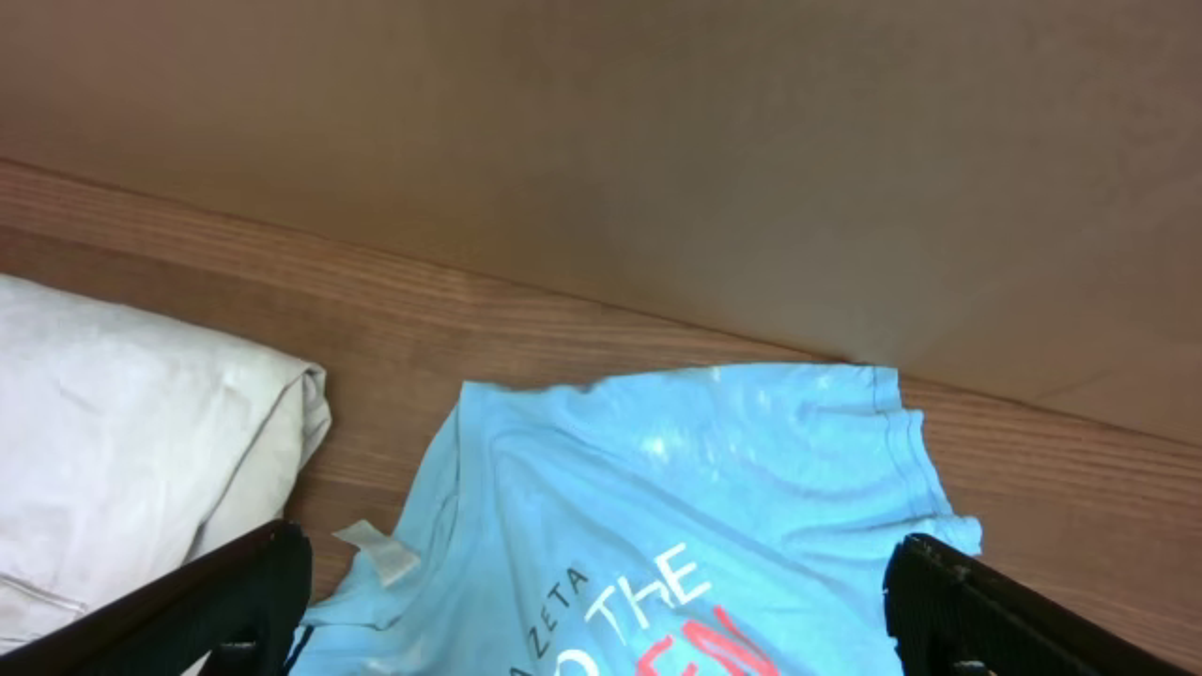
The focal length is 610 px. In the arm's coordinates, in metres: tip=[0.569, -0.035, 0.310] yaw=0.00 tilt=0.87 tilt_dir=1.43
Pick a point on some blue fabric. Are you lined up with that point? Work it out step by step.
Blue fabric: pixel (658, 517)
Going straight down, the gripper lands at: (521, 585)
Offset right in the image: about 0.087 m
Offset up in the image: about 0.043 m
Image right, in the arm's axes = (cos(yaw), sin(yaw)) = (cos(0.00), sin(0.00)) = (1.000, 0.000)
Image up, in the arm's axes = (-sin(yaw), cos(yaw)) = (0.000, 1.000)
Move = offset right * image right + offset up * image up = 0.087 * (1.000, 0.000) + 0.043 * (0.000, 1.000) = (0.087, 0.043) m
Goal = tip + move = (0.569, -0.035) + (0.087, 0.043) = (0.656, 0.008) m
Length of the move = sqrt(0.087^2 + 0.043^2) = 0.097 m
Lined up (within 0.02 m)? 0.097 >= 0.02, so no
